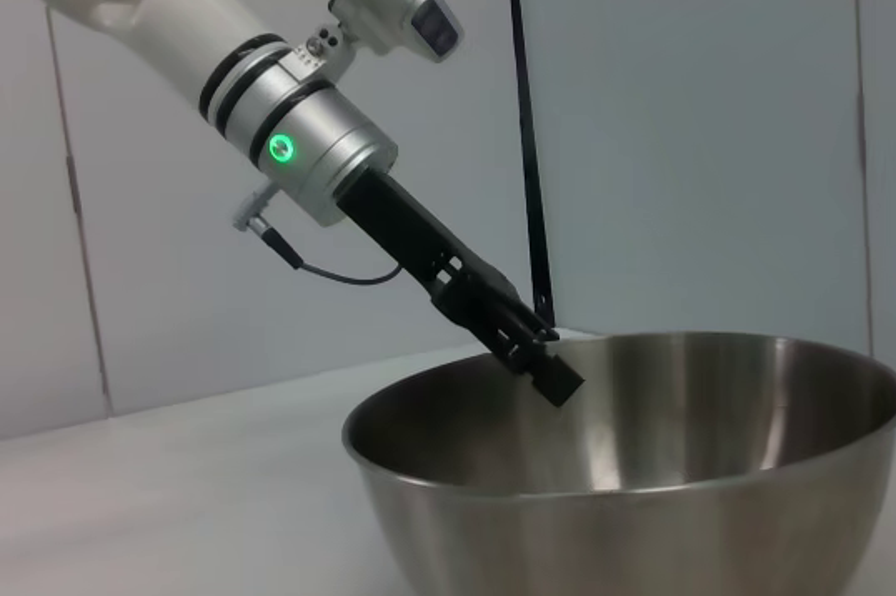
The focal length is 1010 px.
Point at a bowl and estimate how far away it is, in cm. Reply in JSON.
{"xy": [672, 521], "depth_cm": 30.8}
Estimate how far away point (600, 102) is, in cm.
90.1
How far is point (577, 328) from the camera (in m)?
1.004
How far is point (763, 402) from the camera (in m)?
0.463
